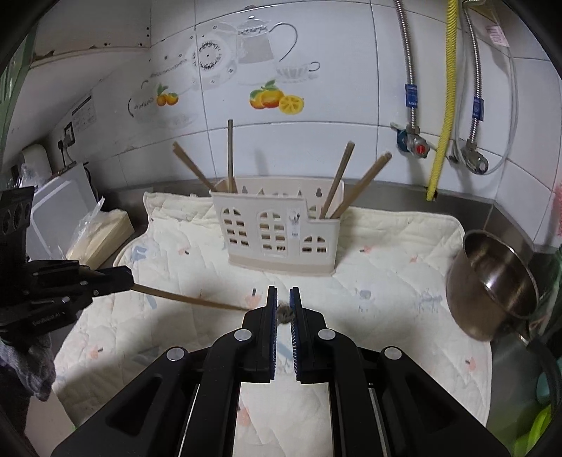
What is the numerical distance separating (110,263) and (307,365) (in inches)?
22.65

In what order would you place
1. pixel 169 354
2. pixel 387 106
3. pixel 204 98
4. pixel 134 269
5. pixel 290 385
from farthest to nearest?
pixel 134 269, pixel 204 98, pixel 387 106, pixel 290 385, pixel 169 354

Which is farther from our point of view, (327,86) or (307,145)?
(307,145)

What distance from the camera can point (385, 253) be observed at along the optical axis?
37.3 cm

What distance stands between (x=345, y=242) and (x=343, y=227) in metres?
0.029

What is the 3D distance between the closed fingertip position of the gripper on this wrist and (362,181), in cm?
16.0

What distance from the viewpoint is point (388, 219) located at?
0.379 metres

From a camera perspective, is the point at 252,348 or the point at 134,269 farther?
the point at 134,269

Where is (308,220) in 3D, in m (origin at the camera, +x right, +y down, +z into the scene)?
(0.039, -0.025, 0.292)

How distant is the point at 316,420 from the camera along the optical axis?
6.73 inches

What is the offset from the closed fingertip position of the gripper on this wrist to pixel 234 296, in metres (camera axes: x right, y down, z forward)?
(-0.074, 0.053, 0.199)

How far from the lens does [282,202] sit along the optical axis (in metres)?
0.282

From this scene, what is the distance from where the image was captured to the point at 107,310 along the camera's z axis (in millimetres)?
294

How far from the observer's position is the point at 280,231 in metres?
0.313

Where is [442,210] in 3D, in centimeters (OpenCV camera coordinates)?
(33.0, -5.8, 34.7)

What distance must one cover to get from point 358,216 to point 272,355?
367 mm

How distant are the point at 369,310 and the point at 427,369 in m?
0.127

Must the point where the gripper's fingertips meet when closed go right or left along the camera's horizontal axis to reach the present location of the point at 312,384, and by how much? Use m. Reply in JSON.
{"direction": "right", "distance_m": 0.037}

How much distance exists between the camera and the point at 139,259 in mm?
406

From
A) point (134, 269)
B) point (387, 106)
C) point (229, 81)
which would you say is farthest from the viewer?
point (134, 269)

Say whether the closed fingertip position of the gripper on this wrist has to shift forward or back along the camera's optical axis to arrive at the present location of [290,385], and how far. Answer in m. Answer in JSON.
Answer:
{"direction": "forward", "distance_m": 0.081}

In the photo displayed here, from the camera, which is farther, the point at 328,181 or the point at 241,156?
the point at 241,156

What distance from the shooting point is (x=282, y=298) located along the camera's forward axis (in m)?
0.320

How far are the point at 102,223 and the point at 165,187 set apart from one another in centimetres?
23.8

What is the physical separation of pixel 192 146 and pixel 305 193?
0.280 meters

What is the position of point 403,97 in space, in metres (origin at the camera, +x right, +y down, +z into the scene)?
(0.214, -0.246, 0.271)

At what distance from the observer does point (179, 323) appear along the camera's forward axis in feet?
0.947
